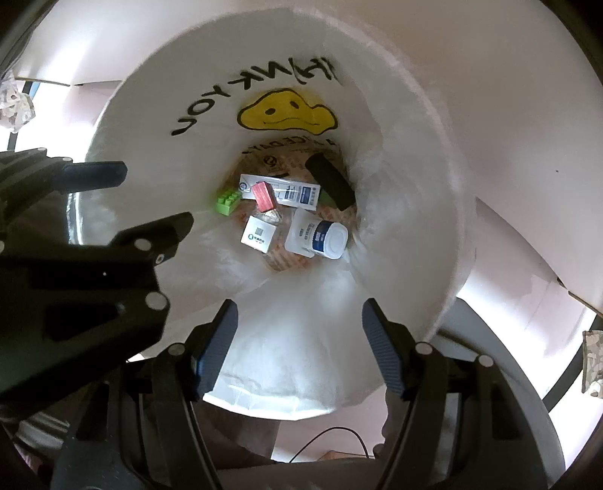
**Question:** how much deeper in the frame is the spot at 206,227 than the spot at 130,156
A: 14.1 cm B: 26.1 cm
**Answer:** A

**Question:** Where along the depth axis is the spot at 211,278, counting from the camera?
A: 75.5 cm B: 25.6 cm C: 14.9 cm D: 43.9 cm
**Answer:** B

**Question:** What depth does the camera see the spot at 394,253 at?
A: 15.3 cm B: 24.9 cm
**Answer:** A

**Question:** For this image, determine the depth of the spot at 236,54.
A: 10.8 cm B: 23.6 cm C: 51.8 cm D: 4.9 cm
**Answer:** A

**Question:** For this image, is the spot at 369,244 less than 10 cm away from the camera?
A: Yes B: No
**Answer:** B

**Question:** please estimate depth for the spot at 342,170
A: 29.1 cm B: 20.4 cm
**Answer:** A

**Question:** I need the actual distance from the spot at 206,227 to the spot at 342,170, not the on-screen one.
A: 42.0 cm B: 13.0 cm C: 19.2 cm D: 28.4 cm
**Answer:** C

